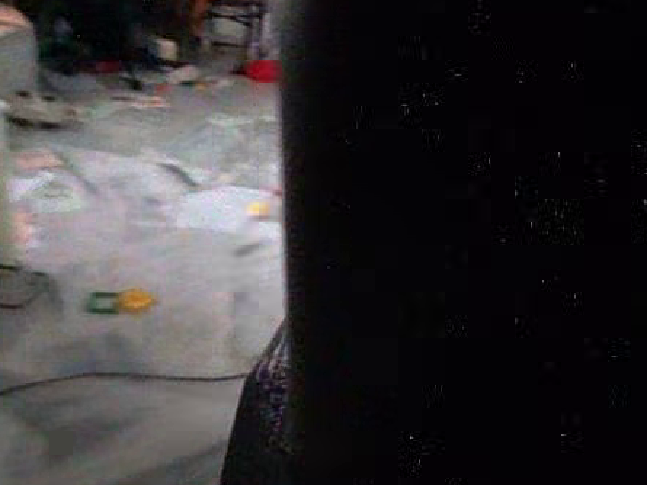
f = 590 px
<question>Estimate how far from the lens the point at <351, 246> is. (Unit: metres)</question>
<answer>approx. 0.057 metres</answer>
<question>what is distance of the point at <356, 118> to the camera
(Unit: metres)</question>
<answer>approx. 0.055 metres</answer>
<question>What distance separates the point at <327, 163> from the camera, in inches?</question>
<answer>approx. 2.2 inches</answer>
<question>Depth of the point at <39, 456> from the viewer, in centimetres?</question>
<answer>approx. 99.0 centimetres</answer>
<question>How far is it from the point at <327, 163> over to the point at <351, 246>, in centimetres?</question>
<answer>approx. 0.8 centimetres</answer>
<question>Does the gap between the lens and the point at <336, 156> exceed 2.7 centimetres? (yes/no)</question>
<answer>yes</answer>
